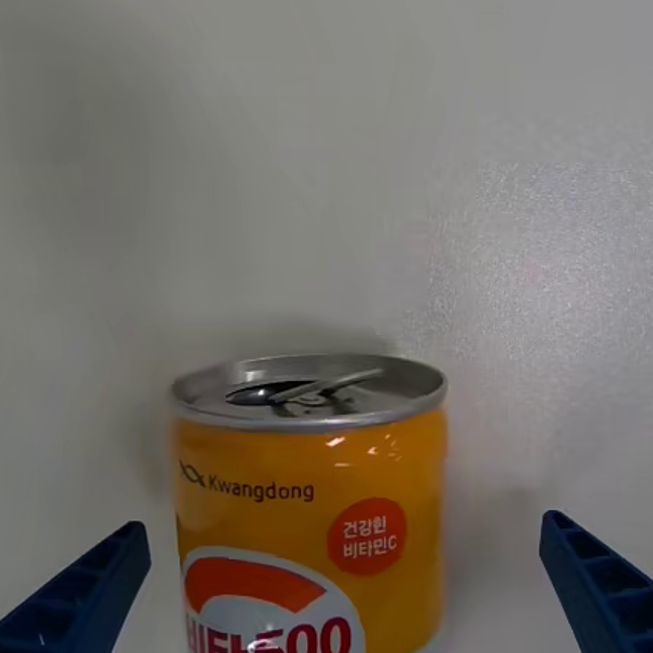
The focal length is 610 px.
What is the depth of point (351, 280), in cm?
13.6
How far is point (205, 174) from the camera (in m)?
0.133
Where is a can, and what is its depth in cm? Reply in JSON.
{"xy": [309, 532], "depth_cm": 9.5}
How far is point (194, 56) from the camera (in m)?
0.128
